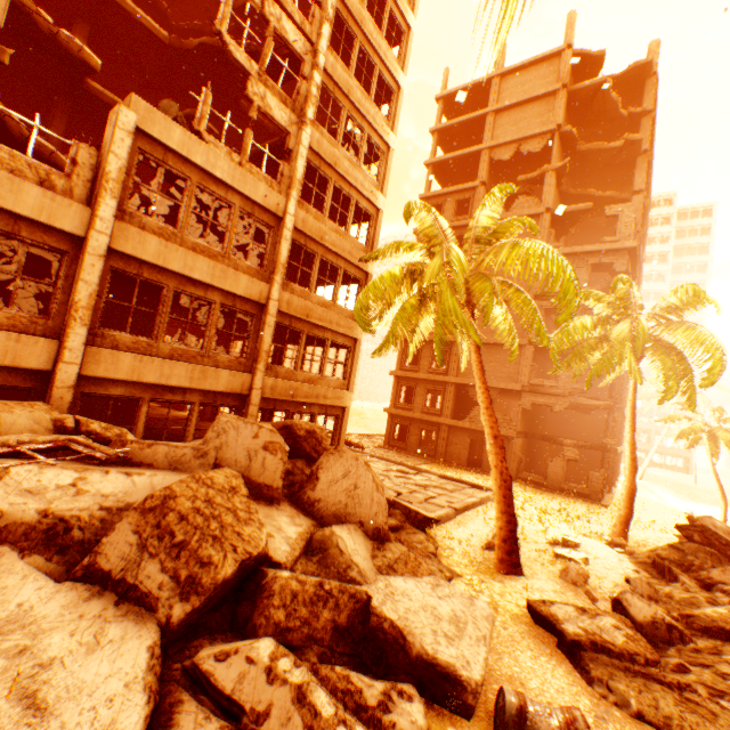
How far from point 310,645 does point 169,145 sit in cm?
1107

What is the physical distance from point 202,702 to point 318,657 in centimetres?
137

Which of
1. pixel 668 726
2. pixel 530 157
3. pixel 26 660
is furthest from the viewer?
pixel 530 157

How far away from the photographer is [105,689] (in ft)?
9.85

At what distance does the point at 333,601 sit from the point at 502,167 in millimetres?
34518

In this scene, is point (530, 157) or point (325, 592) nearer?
point (325, 592)

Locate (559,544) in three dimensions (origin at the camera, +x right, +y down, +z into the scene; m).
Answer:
(5.42, 5.01, 10.18)

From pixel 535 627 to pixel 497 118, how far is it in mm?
33935

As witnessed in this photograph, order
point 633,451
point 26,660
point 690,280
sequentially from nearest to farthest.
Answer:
point 26,660, point 633,451, point 690,280

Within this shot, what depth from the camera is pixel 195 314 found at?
738 inches

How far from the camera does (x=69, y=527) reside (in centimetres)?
445

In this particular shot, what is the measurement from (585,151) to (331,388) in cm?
2658

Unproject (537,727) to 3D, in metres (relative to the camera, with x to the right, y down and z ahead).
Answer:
(1.73, 3.63, 3.66)

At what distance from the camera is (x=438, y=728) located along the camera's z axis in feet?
13.0

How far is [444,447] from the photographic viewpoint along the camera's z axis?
2678 cm

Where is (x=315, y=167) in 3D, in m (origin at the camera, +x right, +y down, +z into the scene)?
(-1.83, -7.31, 13.48)

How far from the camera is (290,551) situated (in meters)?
5.48

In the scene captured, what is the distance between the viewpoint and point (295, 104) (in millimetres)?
12594

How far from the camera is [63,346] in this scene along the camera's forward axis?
788 cm

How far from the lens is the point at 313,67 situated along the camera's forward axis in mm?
12891

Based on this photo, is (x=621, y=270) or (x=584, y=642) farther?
(x=621, y=270)

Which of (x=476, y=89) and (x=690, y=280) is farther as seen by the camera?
(x=690, y=280)

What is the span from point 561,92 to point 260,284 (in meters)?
28.0
